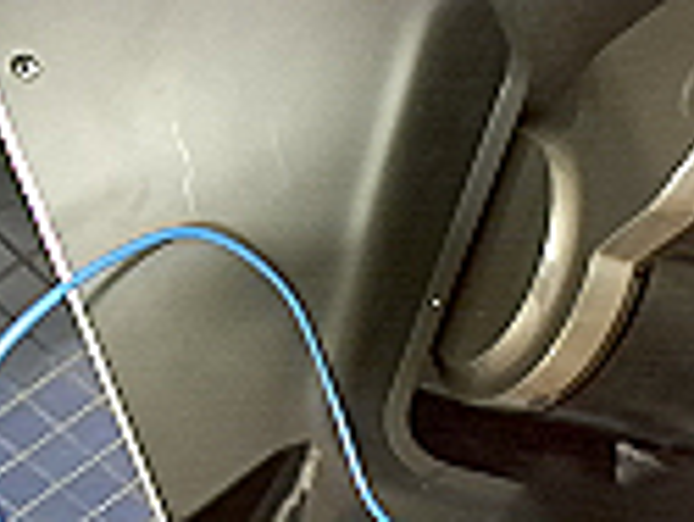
the spot at (180, 424) depth estimate:
22.7cm
straight-line distance the spot at (569, 319) to the spot at (502, 124):
8.1cm
sensor-to-spot at (502, 124) distance:
19.2cm
